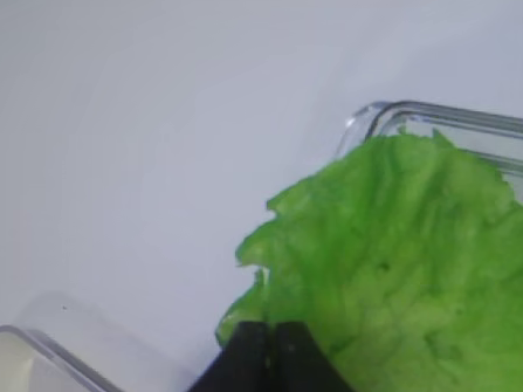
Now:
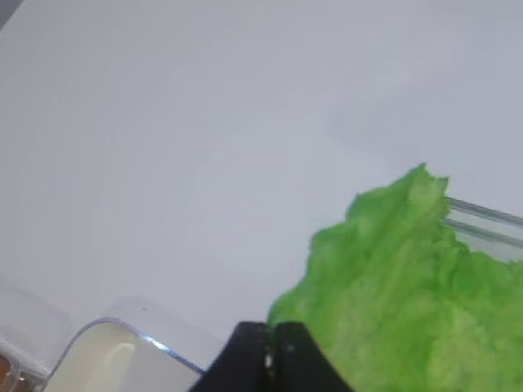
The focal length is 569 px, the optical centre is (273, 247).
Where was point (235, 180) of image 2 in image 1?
[169, 127]
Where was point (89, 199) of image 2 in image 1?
[7, 170]
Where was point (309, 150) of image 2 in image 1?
[260, 73]
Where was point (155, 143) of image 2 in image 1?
[77, 89]
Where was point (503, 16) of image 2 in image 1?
out of view
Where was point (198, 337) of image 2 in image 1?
[125, 345]
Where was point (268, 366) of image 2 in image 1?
on the gripper
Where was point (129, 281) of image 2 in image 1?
[47, 272]
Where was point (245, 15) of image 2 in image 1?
out of view
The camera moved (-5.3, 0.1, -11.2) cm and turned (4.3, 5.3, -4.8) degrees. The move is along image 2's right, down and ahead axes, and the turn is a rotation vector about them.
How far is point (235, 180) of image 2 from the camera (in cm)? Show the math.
Match in image 1: (169, 127)
Lens distortion: small
With the camera's turn undone = (169, 127) rotated by (-4.3, -5.3, 4.8) degrees = (124, 158)
Shift in x = 124 − 235 = -111 px
Pixels from centre = 124 − 273 = -149 px
Depth = (focal length × move right − pixels from centre × move ahead) / shift = (569 × (-5.3) − (-149) × (-11.2)) / (-111) = (-3015.7 − 1668.8) / (-111) = -4684.5 / (-111) = 42.2 cm
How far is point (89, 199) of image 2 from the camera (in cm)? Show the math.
Match in image 1: (7, 170)
Lens distortion: small
With the camera's turn undone = (7, 170) rotated by (-4.3, -5.3, 4.8) degrees = (-51, 185)
Shift in x = -51 − 89 = -140 px
Pixels from centre = -51 − 273 = -324 px
Depth = (focal length × move right − pixels from centre × move ahead) / shift = (569 × (-5.3) − (-324) × (-11.2)) / (-140) = (-3015.7 − 3628.8) / (-140) = -6644.5 / (-140) = 47.5 cm
